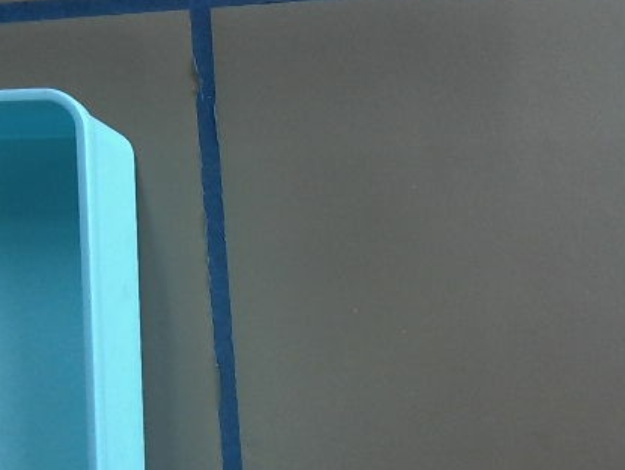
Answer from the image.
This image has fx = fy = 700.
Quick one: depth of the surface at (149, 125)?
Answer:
From the lens, the surface at (149, 125) is about 35 cm away.
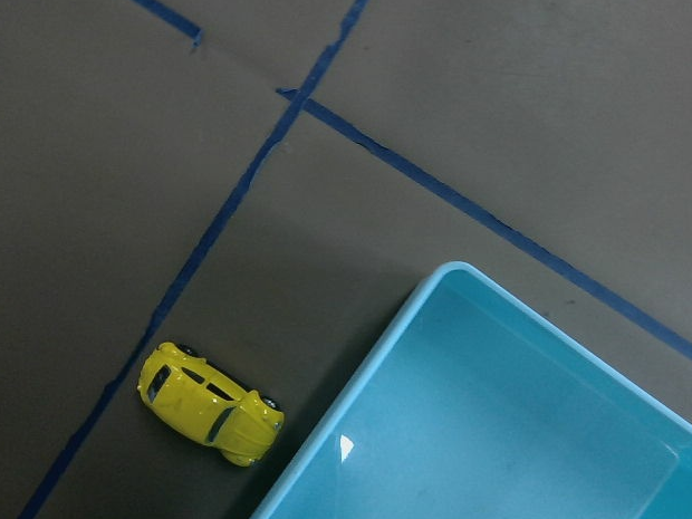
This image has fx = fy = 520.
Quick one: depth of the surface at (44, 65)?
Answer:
From the lens, the surface at (44, 65) is about 39 cm away.
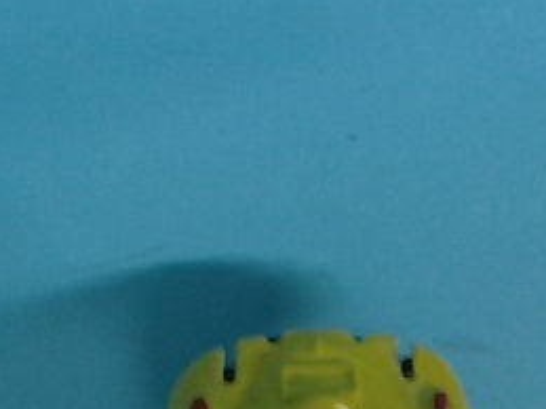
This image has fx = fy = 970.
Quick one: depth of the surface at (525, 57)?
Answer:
From the lens, the surface at (525, 57) is about 15 cm away.
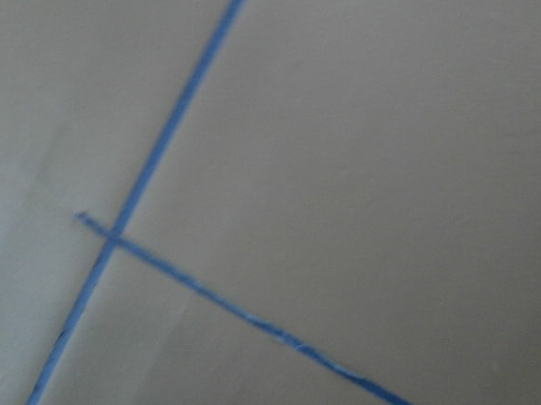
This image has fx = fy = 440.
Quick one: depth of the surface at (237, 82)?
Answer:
From the lens, the surface at (237, 82) is about 30 cm away.
